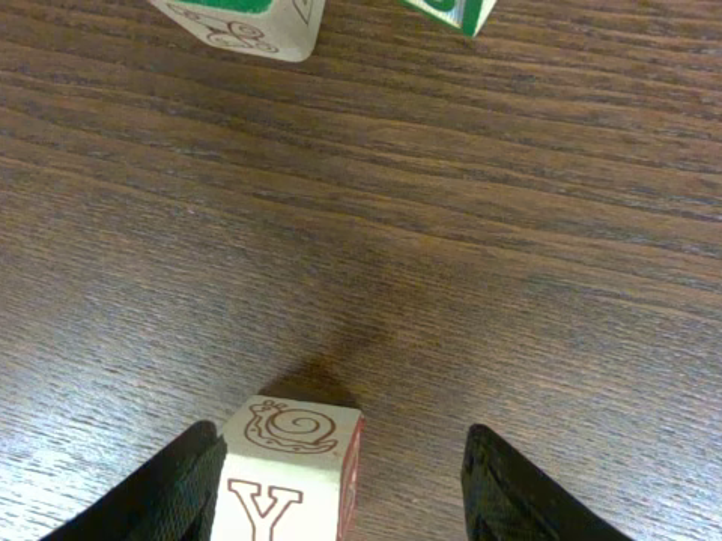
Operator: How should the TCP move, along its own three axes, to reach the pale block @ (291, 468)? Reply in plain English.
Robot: In gripper coordinates, the offset from the fingertips to the pale block @ (291, 468) is 1.0 centimeters to the left, 1.0 centimeters down and 0.4 centimeters forward.
